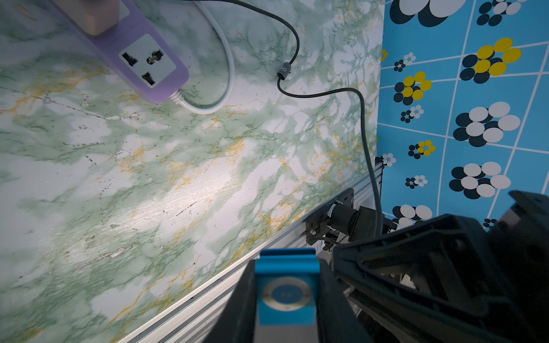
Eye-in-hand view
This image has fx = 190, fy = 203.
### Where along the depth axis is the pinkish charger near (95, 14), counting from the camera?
About 14.4 cm

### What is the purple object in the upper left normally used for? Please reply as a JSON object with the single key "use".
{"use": "supplying mains electricity to several plugged-in devices"}

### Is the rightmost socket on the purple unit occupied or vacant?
Vacant

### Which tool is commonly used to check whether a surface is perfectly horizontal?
A spirit level

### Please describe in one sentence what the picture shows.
A wrist or gripper camera looks over a green, white and gold marble-patterned surface with a purple power strip and cables on it, beside a blue tiled pattern with floral motifs, with dark gripper parts in the foreground.

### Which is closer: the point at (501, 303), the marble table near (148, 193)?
The point at (501, 303)

